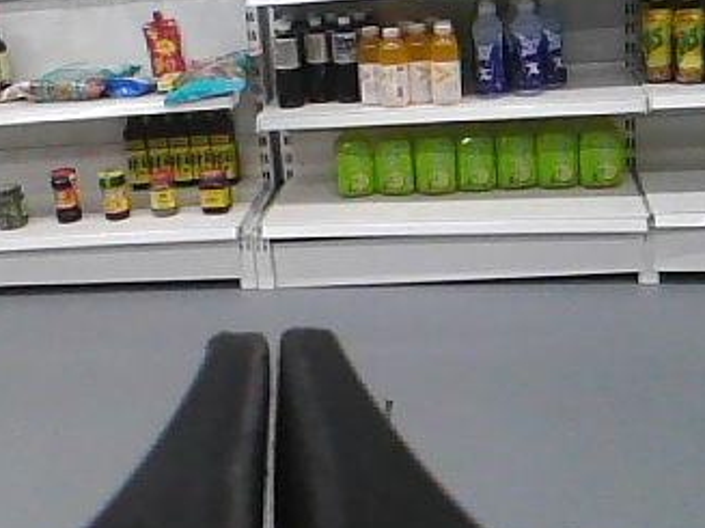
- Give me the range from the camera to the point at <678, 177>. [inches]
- approximately 101.5 inches
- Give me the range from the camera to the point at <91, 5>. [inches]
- approximately 106.5 inches
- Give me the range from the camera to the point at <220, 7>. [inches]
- approximately 105.4 inches
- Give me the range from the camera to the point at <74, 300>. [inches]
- approximately 100.4 inches
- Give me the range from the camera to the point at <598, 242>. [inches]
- approximately 94.4 inches
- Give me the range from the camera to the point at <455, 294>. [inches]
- approximately 95.8 inches
